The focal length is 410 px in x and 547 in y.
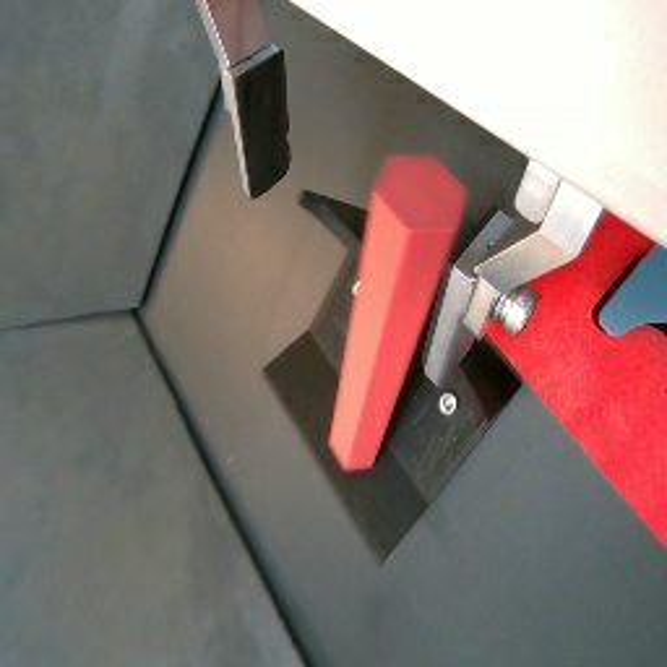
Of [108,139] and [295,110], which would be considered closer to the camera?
[295,110]

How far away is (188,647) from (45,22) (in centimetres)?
38.3

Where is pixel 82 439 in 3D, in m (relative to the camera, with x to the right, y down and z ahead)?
(-0.228, 0.074, 0.376)

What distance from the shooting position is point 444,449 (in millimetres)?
239

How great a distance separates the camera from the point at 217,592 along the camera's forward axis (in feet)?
1.065

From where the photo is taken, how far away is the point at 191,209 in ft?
1.214

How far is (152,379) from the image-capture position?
0.397 metres

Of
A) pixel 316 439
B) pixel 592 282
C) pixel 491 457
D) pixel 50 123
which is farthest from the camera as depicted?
pixel 50 123

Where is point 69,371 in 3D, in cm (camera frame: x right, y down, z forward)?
(-25.7, 2.9, 40.4)

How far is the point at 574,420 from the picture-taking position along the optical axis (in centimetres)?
16.3

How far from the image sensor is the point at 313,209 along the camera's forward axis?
0.681 feet

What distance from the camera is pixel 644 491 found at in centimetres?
15.1

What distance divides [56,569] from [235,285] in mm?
232

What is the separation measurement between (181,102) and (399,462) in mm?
278

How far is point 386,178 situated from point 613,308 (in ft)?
0.243

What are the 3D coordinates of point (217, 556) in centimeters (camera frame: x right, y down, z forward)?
(-9.0, 13.9, 33.5)

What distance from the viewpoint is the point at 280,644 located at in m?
0.310

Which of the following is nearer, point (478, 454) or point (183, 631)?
point (478, 454)

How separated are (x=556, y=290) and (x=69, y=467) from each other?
399 mm

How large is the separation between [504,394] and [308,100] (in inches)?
7.96

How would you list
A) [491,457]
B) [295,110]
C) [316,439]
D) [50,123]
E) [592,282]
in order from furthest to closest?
[50,123], [295,110], [316,439], [491,457], [592,282]

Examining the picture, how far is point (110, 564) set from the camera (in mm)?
336

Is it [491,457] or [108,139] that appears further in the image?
[108,139]
